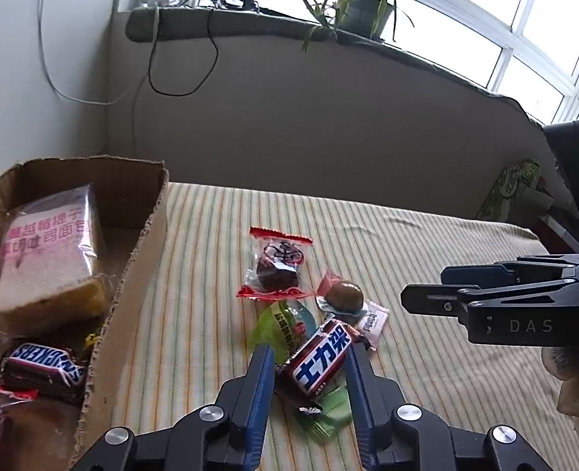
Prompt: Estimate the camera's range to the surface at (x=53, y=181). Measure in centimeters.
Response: 22.9 centimeters

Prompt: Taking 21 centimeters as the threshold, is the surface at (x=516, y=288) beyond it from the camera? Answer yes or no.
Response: no

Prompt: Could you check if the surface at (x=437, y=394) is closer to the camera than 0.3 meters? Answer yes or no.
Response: yes

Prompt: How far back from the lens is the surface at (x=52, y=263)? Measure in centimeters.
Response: 16.3 centimeters

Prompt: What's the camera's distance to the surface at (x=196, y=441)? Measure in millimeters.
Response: 63 millimeters

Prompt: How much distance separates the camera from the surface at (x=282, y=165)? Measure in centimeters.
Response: 74.7 centimeters

